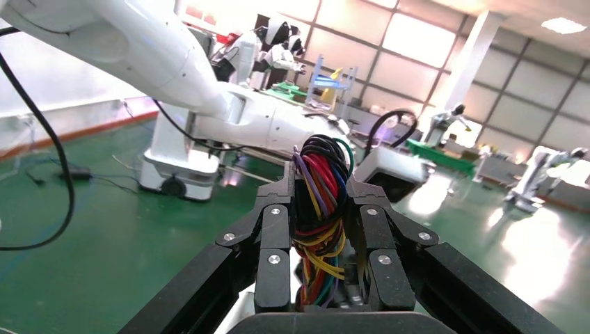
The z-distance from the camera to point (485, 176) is 682.1 centimeters.
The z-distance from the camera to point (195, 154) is 268.2 centimeters.
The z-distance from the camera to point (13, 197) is 199.3 centimeters.
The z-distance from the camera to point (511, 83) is 713.2 centimeters.
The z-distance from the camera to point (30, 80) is 232.1 centimeters.
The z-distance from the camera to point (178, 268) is 187.0 centimeters.
